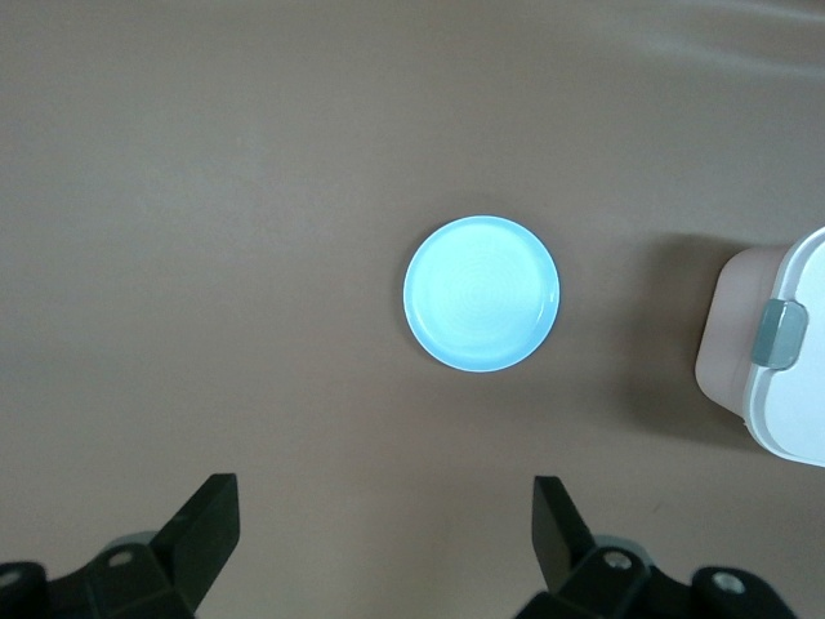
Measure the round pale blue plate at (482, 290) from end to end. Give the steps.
Actual span ≈ 18.6 cm
Endpoints: (481, 216), (481, 372)
Apparent span = 372 - 216 = 156 px
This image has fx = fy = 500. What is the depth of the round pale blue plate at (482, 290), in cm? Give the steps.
Distance = focal length · actual span / apparent span = 500 · 18.6 / 156 = 59.6 cm
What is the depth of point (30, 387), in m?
0.603
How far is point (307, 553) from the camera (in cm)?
64.2
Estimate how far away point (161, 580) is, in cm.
9.6
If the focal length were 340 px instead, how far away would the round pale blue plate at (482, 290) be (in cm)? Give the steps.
Distance = focal length · actual span / apparent span = 340 · 18.6 / 156 = 40.5 cm
